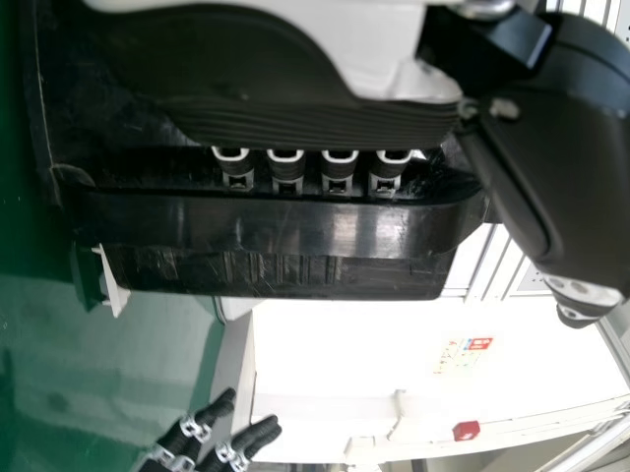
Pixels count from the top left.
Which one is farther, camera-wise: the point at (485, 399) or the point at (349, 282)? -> point at (485, 399)
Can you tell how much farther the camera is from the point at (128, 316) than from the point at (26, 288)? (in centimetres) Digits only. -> 15.2
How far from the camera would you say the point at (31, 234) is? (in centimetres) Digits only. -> 18.6
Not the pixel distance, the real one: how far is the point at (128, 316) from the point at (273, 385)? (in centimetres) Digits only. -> 100.5
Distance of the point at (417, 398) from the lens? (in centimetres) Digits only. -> 122.9
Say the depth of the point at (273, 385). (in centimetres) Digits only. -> 122.8
